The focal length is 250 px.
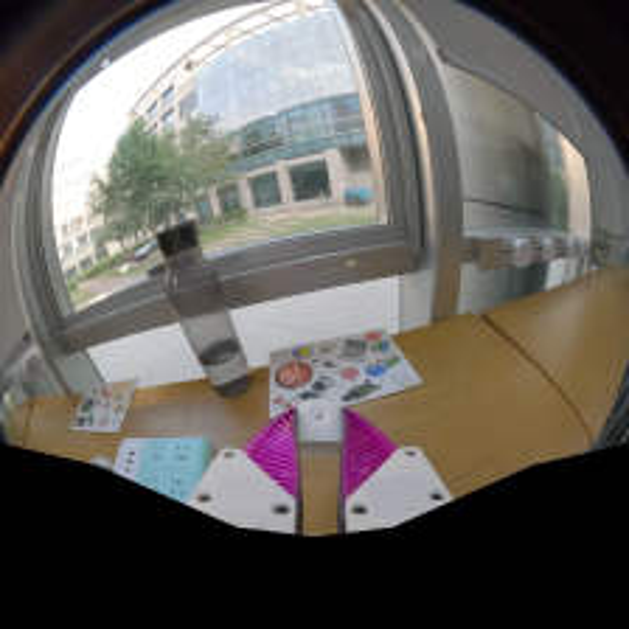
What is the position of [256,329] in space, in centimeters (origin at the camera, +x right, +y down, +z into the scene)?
(-60.7, 16.9, 252.1)

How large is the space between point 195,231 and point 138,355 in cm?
304.9

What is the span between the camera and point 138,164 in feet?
1.029

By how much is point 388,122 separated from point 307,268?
1.036ft

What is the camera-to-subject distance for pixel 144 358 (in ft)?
7.786

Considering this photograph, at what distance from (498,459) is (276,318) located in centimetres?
255.5

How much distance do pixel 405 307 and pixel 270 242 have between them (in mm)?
342

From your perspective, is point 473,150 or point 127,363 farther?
point 127,363

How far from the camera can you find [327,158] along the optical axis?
38.5 cm

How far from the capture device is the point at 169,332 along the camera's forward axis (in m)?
2.744

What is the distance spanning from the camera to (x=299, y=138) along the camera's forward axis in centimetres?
36.1

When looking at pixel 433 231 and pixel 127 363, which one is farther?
pixel 127 363

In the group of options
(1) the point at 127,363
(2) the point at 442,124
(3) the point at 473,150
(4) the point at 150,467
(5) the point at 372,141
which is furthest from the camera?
(1) the point at 127,363

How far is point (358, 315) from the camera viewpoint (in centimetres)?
242.7

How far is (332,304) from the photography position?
2.706 meters

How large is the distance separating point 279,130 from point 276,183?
0.108 m

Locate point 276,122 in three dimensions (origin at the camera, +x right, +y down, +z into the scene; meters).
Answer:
(-0.070, -0.347, 0.338)

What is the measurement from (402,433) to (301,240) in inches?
13.00

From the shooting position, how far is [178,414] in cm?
32.4

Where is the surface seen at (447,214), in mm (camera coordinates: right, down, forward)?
(225, -168, 348)

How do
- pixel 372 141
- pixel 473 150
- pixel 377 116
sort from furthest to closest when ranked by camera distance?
pixel 473 150
pixel 372 141
pixel 377 116

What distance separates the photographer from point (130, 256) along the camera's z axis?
399mm

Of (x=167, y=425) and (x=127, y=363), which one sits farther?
(x=127, y=363)
